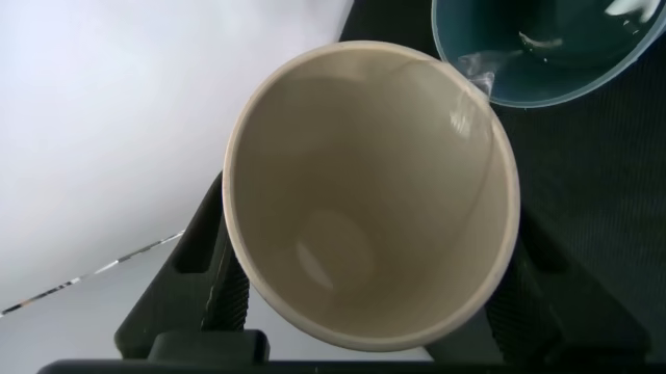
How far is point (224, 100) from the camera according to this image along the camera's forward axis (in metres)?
0.293

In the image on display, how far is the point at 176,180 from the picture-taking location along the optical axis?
331 millimetres

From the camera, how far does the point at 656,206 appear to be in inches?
7.22

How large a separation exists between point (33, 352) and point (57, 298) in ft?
0.166

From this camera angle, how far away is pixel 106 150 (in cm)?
26.8

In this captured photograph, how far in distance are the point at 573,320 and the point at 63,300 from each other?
1.382ft

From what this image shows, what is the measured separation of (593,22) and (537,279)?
6.93 inches

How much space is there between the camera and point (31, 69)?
0.204m

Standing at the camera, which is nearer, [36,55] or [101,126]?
[36,55]

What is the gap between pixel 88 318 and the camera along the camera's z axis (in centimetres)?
32.6

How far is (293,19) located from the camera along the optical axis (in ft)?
0.892

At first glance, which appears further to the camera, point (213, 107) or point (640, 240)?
point (213, 107)

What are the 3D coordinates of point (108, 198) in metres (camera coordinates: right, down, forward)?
(-0.197, 0.012, 0.302)

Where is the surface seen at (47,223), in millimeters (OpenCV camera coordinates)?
(-242, 33, 288)

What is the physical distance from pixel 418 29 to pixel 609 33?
116mm

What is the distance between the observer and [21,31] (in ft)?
0.618

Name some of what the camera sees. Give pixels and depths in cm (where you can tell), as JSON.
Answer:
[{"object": "green cup", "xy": [551, 47], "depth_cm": 19.3}, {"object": "cream-beige cup", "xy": [370, 197]}]

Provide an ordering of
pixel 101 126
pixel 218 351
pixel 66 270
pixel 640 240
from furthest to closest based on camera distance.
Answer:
1. pixel 66 270
2. pixel 101 126
3. pixel 640 240
4. pixel 218 351
